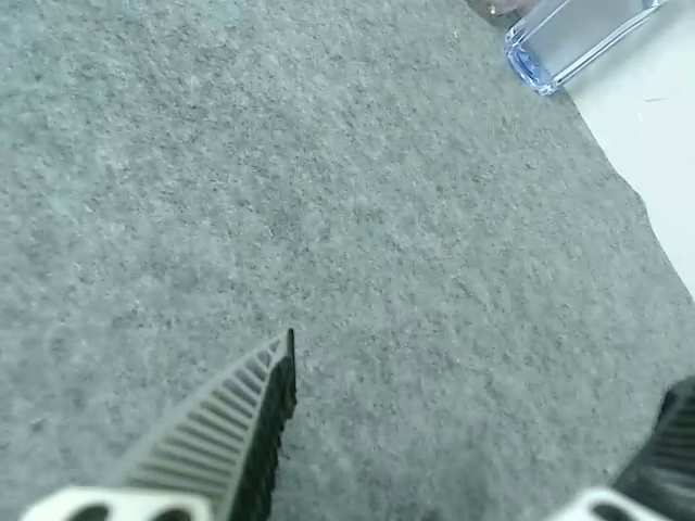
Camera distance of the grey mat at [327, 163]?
~9.3 in.
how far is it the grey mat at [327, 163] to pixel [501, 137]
~6.1 in.
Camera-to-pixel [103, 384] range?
~6.0 in.
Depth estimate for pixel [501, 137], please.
~13.2 in.
